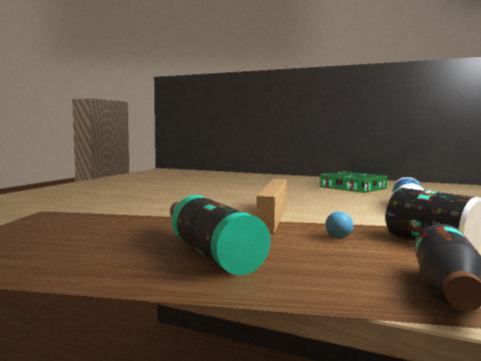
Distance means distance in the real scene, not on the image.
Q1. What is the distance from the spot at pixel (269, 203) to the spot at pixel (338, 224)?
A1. 10.5 centimetres.

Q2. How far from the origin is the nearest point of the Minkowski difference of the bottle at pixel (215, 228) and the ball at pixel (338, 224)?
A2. 15.1 centimetres.

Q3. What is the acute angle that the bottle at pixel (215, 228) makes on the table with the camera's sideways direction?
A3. 61 deg.

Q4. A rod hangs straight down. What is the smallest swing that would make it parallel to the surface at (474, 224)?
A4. 0 deg.

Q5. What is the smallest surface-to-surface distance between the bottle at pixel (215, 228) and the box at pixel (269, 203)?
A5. 7.6 centimetres.

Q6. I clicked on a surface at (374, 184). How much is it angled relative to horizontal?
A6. 89 deg.

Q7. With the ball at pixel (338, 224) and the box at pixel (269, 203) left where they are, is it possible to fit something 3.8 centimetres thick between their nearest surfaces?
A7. Yes.

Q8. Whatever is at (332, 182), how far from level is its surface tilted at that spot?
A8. 90 deg.

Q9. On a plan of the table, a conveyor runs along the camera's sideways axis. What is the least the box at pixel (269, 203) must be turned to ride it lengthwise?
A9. 79 deg.

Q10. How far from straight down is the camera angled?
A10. 83 deg.

